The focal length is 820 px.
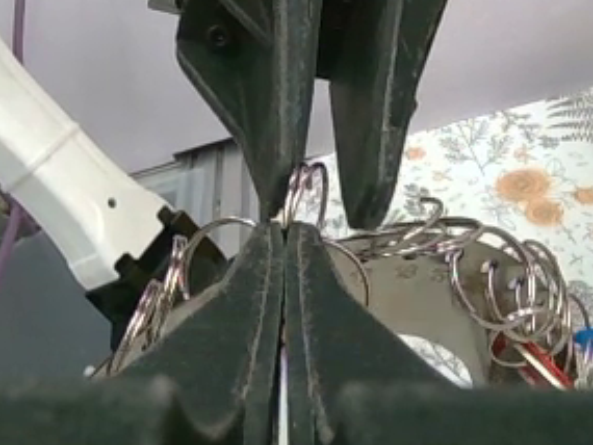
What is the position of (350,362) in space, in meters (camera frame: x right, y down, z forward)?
(0.006, 0.014, 0.086)

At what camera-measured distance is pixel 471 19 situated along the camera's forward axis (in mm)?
799

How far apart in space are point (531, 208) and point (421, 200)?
0.309ft

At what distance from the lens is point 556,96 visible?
2.579 ft

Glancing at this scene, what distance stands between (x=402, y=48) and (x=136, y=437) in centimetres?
14.3

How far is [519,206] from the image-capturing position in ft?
2.251

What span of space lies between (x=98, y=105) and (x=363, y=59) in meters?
0.708

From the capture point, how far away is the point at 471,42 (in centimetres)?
81.6

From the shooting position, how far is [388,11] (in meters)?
0.170

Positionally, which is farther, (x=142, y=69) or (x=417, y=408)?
(x=142, y=69)

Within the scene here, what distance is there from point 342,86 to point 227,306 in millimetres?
105

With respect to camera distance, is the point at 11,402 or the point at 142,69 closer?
the point at 11,402

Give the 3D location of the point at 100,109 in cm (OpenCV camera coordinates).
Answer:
(-20.5, -11.9, 84.9)

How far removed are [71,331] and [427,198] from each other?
0.336 metres

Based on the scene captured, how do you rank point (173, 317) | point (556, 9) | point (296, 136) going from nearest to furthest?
point (296, 136), point (173, 317), point (556, 9)

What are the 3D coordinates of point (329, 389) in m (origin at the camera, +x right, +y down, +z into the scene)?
(0.003, 0.015, 0.078)

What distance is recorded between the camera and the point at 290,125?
158 mm

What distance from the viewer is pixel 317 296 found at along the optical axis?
0.350 ft

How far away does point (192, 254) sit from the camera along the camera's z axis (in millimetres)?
547

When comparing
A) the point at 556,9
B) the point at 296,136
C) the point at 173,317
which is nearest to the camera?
the point at 296,136

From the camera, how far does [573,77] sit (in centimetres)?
84.4

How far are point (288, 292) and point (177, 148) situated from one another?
31.11 inches

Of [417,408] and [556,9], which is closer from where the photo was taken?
[417,408]
